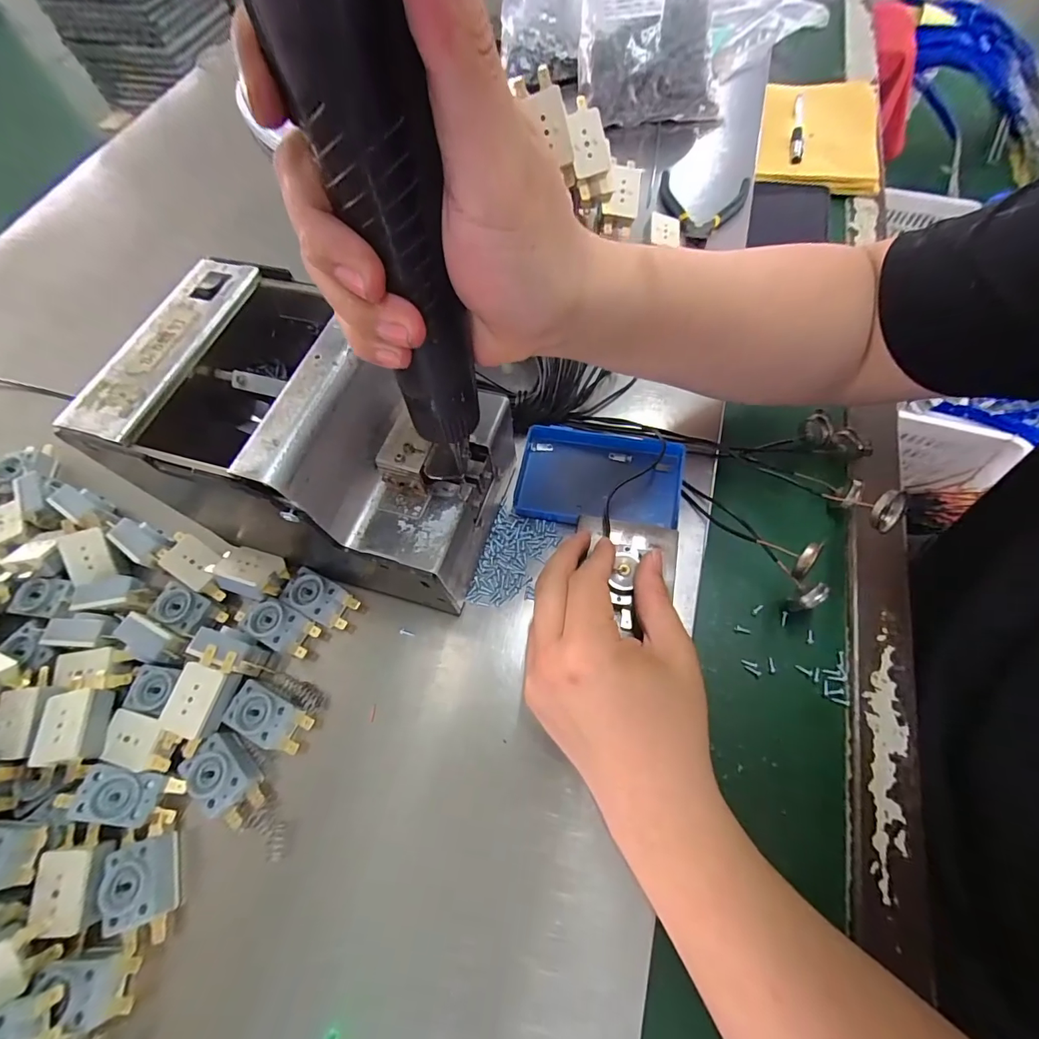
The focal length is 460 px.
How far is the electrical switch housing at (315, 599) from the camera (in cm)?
30.7
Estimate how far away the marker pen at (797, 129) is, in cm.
53.5
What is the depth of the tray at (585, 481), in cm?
33.3
